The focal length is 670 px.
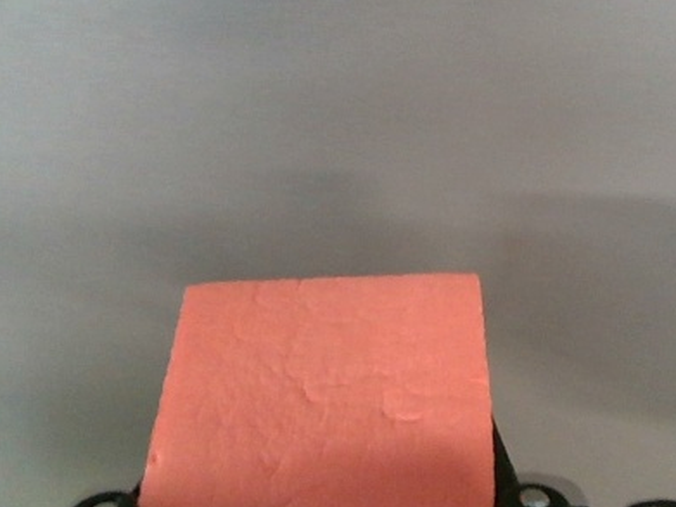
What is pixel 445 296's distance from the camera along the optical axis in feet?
0.492

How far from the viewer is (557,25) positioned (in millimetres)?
205

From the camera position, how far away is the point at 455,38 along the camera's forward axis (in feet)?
0.718

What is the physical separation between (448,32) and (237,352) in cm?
13.4

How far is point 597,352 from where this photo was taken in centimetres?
24.7

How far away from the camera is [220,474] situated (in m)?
0.127

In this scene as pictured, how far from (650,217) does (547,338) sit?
6.1 cm

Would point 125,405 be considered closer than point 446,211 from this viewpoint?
No

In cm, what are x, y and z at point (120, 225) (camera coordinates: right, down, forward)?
(-9.5, -1.3, 30.0)

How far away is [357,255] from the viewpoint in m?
0.266

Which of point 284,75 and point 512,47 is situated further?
point 284,75

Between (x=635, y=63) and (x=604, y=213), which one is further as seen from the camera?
(x=604, y=213)

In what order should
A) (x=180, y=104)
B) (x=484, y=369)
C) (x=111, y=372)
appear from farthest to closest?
(x=111, y=372) > (x=180, y=104) > (x=484, y=369)

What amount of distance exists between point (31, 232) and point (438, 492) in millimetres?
261

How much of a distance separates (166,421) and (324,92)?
0.146 metres

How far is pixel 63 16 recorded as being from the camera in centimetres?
26.9

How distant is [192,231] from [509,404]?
14.9 centimetres

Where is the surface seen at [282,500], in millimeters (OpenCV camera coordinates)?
(-10, 44, 124)

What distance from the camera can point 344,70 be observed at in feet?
0.779

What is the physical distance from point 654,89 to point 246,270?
17.4 centimetres

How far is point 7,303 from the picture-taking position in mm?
345

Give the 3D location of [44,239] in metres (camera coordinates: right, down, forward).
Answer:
(-0.136, -0.007, 0.321)

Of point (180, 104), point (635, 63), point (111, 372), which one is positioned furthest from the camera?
point (111, 372)
